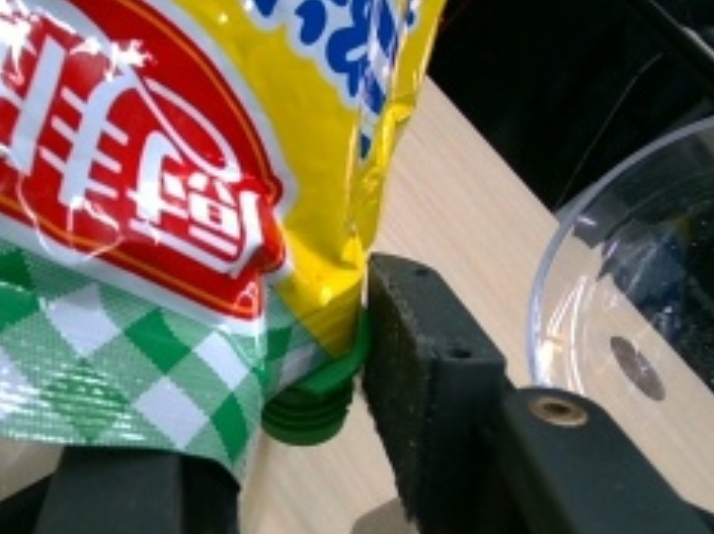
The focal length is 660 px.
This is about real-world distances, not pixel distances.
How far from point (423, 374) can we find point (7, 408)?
4.6 cm

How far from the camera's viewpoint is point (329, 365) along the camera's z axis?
0.331ft

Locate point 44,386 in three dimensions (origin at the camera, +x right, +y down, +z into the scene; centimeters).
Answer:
(-2.9, 1.1, 5.8)

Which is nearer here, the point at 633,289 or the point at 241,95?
the point at 241,95

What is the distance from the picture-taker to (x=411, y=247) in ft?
1.25

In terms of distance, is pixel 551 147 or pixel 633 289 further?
pixel 551 147

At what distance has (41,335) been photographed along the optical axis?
59 millimetres

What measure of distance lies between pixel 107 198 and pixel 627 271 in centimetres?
12.0

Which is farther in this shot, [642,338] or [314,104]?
[642,338]

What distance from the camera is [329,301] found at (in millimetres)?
92

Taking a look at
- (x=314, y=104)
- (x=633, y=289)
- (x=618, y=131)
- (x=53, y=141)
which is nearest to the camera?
(x=53, y=141)

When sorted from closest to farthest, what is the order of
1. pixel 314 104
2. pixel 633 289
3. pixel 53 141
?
1. pixel 53 141
2. pixel 314 104
3. pixel 633 289

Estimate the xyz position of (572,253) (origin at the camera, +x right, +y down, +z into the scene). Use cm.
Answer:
(4.4, -0.3, 14.8)

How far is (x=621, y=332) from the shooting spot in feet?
0.50

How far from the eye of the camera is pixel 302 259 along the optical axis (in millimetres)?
87

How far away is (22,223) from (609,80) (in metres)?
1.98

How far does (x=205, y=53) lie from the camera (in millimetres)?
70

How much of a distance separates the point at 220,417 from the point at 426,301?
0.115 feet

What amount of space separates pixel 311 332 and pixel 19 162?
4.7 cm

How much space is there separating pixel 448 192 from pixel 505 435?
0.40 meters

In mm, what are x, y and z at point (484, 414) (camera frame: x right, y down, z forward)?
(15, 17, 81)

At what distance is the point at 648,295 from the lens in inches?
5.96

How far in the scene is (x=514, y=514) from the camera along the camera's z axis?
2.92 inches
